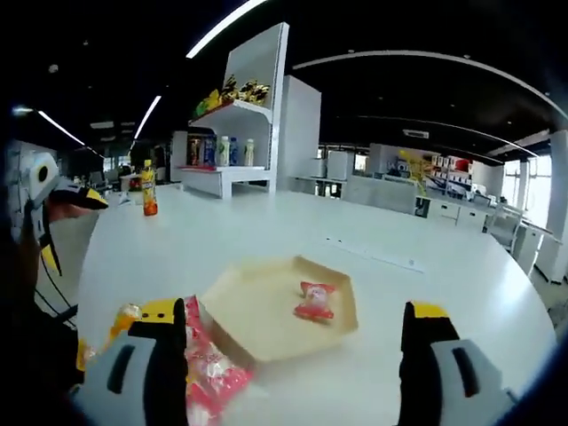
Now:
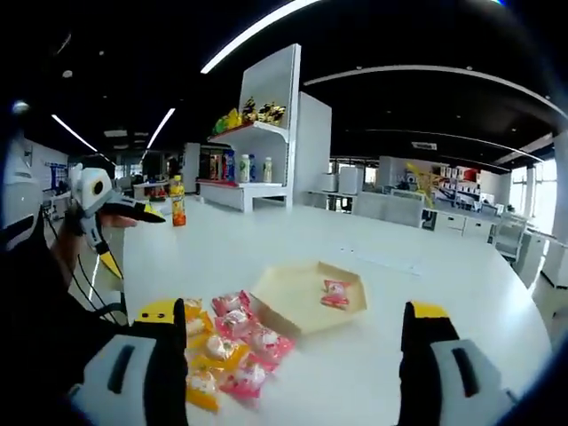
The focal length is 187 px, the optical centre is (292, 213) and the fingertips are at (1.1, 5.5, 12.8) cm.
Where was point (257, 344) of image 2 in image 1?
[201, 374]
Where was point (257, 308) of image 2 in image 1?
[208, 322]
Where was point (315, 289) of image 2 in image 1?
[288, 295]
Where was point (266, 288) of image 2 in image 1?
[222, 295]
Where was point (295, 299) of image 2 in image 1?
[261, 310]
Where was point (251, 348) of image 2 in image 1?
[196, 376]
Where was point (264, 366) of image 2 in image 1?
[211, 405]
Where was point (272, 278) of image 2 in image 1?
[234, 280]
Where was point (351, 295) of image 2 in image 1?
[336, 304]
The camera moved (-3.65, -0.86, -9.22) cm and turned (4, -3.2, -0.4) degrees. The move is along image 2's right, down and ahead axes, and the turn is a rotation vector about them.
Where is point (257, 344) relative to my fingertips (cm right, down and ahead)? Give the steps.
Same point in image 1: (201, 374)
Lens distortion: too large to triangulate
Depth by eye ≈ 19.6 cm
Right of the camera ≈ -4.5 cm
Down from the camera ≈ 17.0 cm
From the fingertips = (right, down, depth) - fingertips = (-4.5, 17.0, 19.6) - (1.1, 5.5, 12.8) = (-5.6, 11.5, 6.8) cm
Would the fingertips close on that exact spot? no
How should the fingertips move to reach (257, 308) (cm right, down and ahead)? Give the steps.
Same point in image 1: (208, 322)
Lens distortion: too large to triangulate
Depth by eye ≈ 27.9 cm
Right of the camera ≈ -5.7 cm
Down from the camera ≈ 15.8 cm
From the fingertips = (right, down, depth) - fingertips = (-5.7, 15.8, 27.9) - (1.1, 5.5, 12.8) = (-6.8, 10.3, 15.1) cm
Would the fingertips close on that exact spot? no
